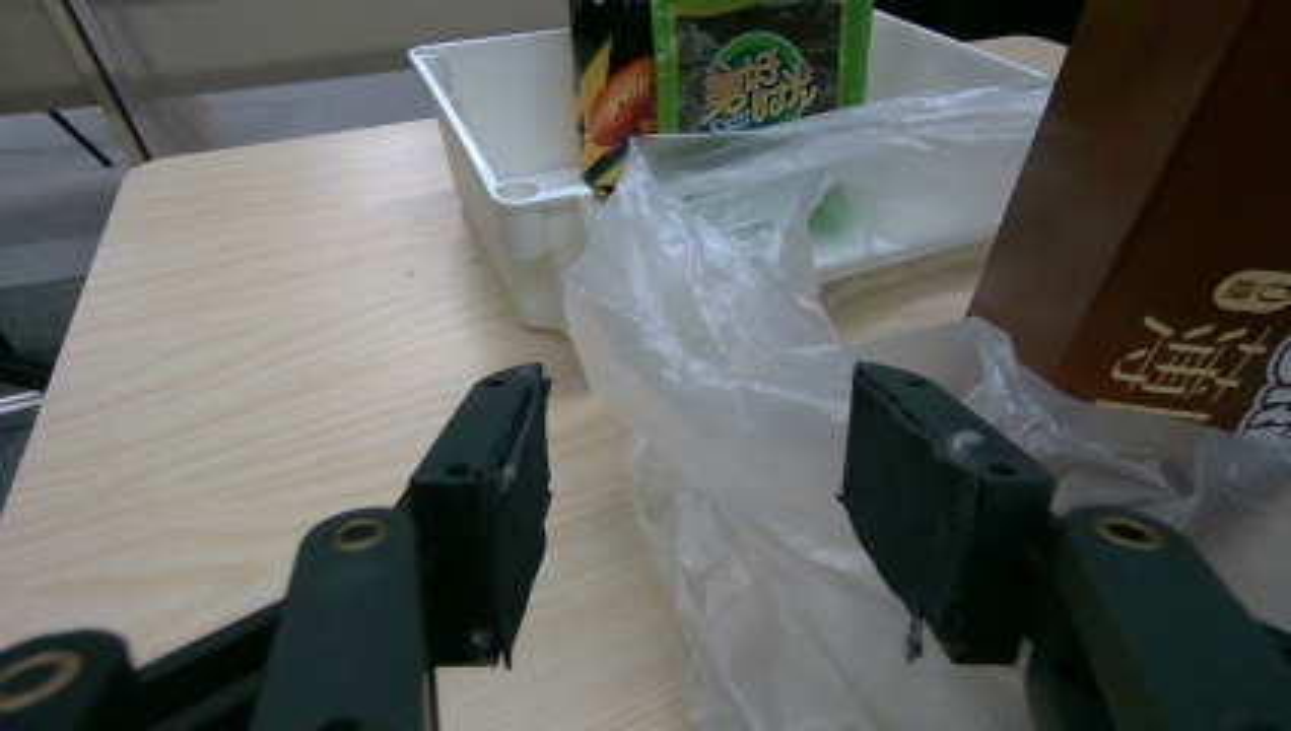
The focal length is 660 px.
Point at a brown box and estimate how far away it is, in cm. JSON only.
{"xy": [1137, 284], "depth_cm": 11.2}
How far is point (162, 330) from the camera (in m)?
0.30
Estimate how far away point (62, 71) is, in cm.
121.5
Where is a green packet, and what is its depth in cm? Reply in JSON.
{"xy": [765, 59], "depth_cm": 32.4}
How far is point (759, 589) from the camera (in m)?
0.18
